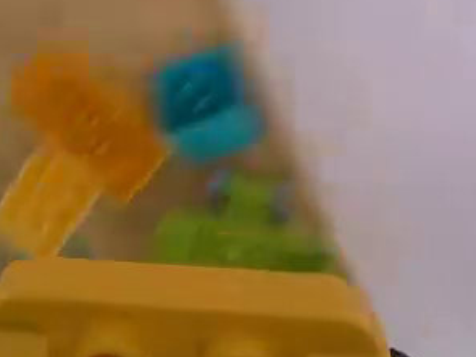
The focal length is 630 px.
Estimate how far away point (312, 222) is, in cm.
26.6
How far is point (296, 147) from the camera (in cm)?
25.8
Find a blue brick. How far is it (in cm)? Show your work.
Pixel: (207, 115)
Endpoints: (183, 58), (225, 156)
Span in pixels = √((225 - 183)² + (156 - 58)²) = 107 px
Physical span ≈ 4.2 cm
Distance = focal length × physical span / span in pixels = 630 × 4.2 / 107 = 24.7 cm
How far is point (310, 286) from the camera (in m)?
0.08
